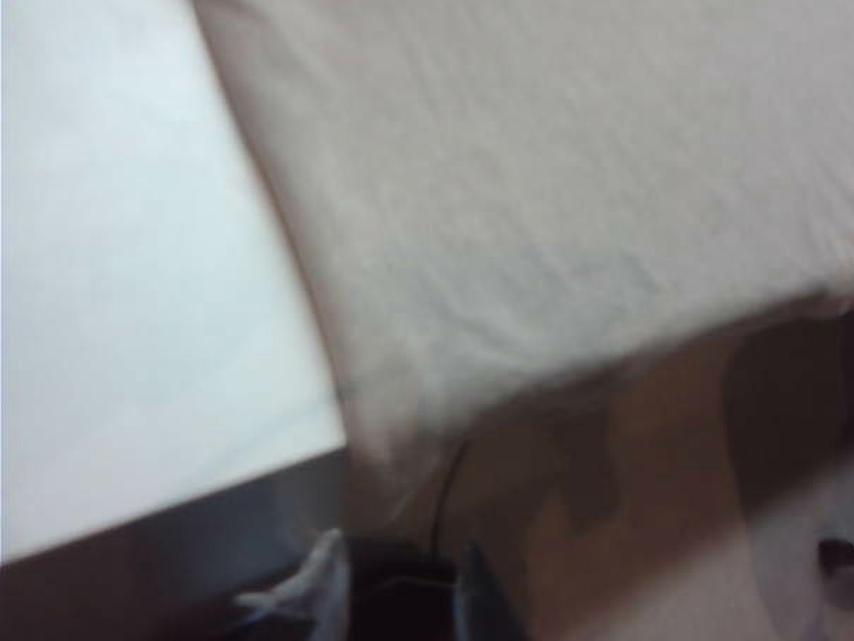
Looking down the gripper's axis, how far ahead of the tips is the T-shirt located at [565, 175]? 15 centimetres
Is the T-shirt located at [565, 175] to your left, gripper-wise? no
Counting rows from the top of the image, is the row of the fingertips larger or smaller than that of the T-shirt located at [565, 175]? larger
